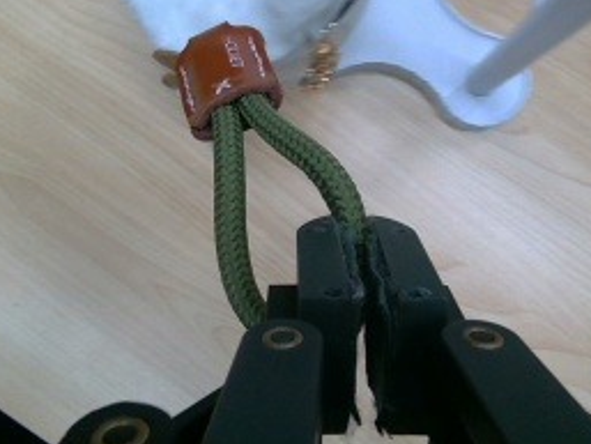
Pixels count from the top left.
The point at <467, 408>: more than 9.6 centimetres from the lens or not? no
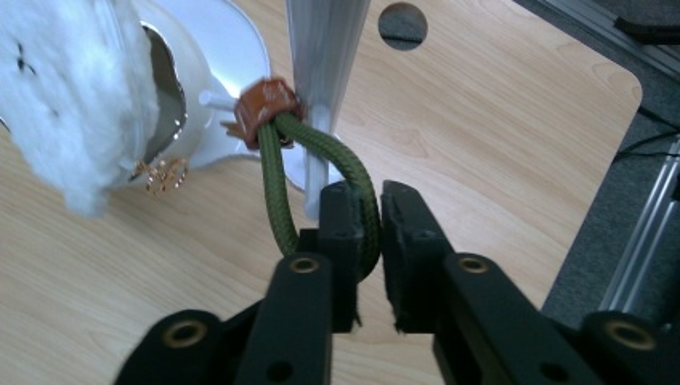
The point at <61, 194>: more than 20 centimetres from the lens or not? yes
